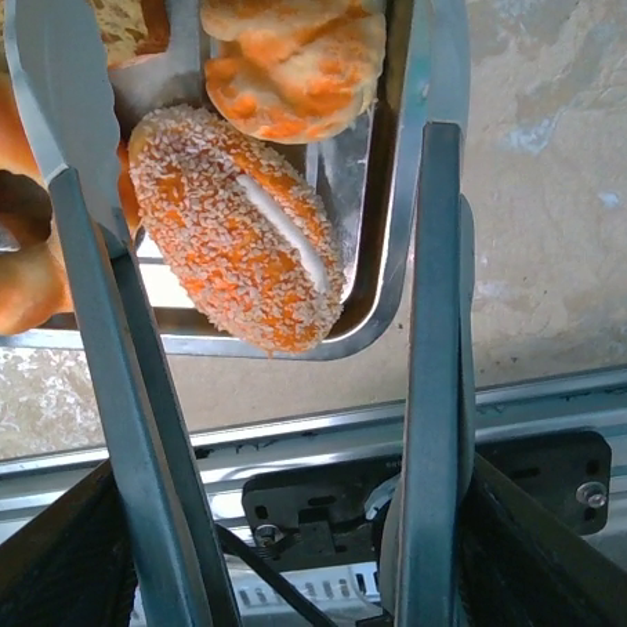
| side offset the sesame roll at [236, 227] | Left by 2cm |
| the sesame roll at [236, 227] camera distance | 19cm |
